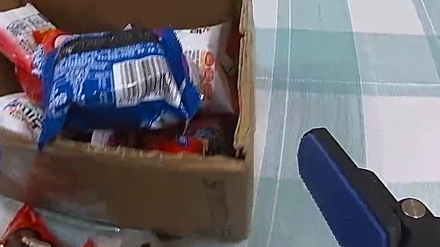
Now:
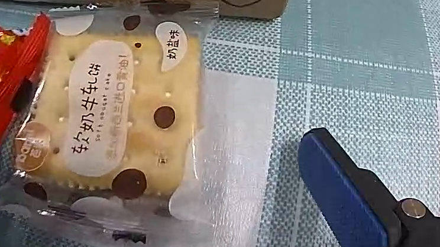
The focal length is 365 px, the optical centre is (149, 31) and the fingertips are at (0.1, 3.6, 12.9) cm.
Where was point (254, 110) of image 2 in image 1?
out of view
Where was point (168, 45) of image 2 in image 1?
out of view
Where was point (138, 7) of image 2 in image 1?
[150, 234]
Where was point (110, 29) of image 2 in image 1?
out of view
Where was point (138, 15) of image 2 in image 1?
[149, 242]
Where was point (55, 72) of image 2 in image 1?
out of view
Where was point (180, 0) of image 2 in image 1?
[175, 234]
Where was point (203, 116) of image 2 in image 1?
out of view
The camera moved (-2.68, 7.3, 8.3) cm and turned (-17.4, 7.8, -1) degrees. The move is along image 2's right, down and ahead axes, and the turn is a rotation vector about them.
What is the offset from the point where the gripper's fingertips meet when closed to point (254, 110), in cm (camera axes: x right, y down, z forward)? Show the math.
Same point in image 1: out of view, so can't triangulate
Depth by eye: about 13.6 cm
Right of the camera: about 4.1 cm
Down from the camera: about 3.1 cm
From the fingertips = (right, down, depth) - fingertips = (4.1, 3.1, 13.6) - (0.1, 3.6, 12.9) = (4.0, -0.5, 0.7) cm
Between the fingers? maybe
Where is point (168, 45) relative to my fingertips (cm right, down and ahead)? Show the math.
Same point in image 1: out of view, so can't triangulate
Depth by eye: about 13.6 cm
Right of the camera = (x - centre x) * depth / focal length = (168 - 149) * 13.6 / 365 = 0.7 cm
Down from the camera = (y - centre y) * depth / focal length = (45 - 31) * 13.6 / 365 = 0.5 cm
From the fingertips = (right, down, depth) - fingertips = (0.7, 0.5, 13.6) - (0.1, 3.6, 12.9) = (0.6, -3.1, 0.7) cm
Between the fingers? no
